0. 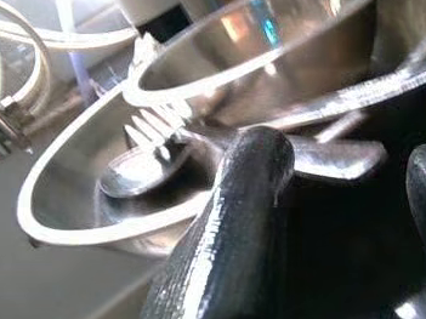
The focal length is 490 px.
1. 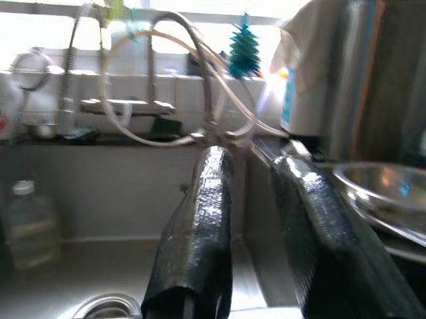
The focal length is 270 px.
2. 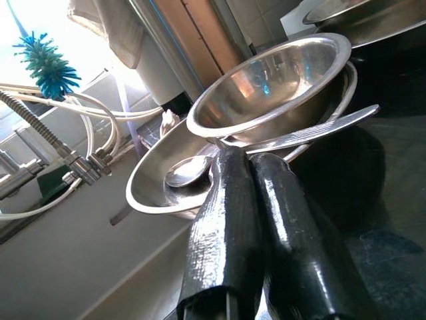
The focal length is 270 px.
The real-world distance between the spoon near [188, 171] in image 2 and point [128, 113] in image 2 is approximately 0.299 m.
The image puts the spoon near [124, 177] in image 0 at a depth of 0.235 m.
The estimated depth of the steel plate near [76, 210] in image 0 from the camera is 0.219 m.
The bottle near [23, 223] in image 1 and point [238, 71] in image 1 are 0.468 m apart.
